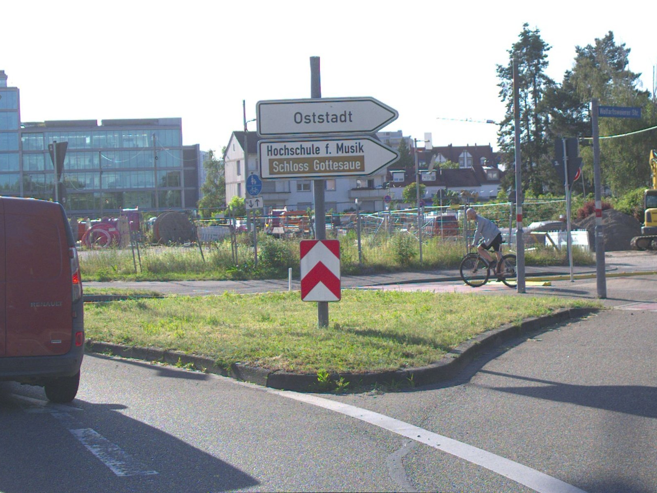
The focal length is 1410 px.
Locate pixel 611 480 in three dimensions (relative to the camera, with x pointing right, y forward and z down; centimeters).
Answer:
(161, 799, 132)

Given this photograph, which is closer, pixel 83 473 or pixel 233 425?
pixel 83 473

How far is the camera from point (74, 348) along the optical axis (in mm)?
11199

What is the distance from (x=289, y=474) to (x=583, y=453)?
1939 mm

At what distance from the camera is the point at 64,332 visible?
11167mm

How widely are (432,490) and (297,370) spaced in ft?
18.0

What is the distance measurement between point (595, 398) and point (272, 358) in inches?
146

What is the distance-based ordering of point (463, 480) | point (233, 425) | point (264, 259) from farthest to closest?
point (264, 259) > point (233, 425) > point (463, 480)

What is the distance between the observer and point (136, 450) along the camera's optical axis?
9333 millimetres

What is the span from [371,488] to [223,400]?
4.16 m

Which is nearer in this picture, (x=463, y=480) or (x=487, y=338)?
(x=463, y=480)

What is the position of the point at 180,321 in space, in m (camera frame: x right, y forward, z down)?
(-1.96, 18.55, 0.98)

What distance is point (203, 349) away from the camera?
15.6 metres

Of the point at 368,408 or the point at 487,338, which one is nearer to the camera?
the point at 368,408

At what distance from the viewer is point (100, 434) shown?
9.94m

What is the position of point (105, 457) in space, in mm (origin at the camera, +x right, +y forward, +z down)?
(-1423, 8983, 1335)

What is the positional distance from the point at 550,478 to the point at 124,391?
549 centimetres

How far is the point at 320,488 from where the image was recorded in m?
7.85

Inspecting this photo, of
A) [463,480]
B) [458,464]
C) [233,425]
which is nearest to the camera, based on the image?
[463,480]

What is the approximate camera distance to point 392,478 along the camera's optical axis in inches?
321

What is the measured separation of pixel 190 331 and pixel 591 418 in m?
7.72

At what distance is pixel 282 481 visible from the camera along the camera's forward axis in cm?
813

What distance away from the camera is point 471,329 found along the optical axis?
16.5m
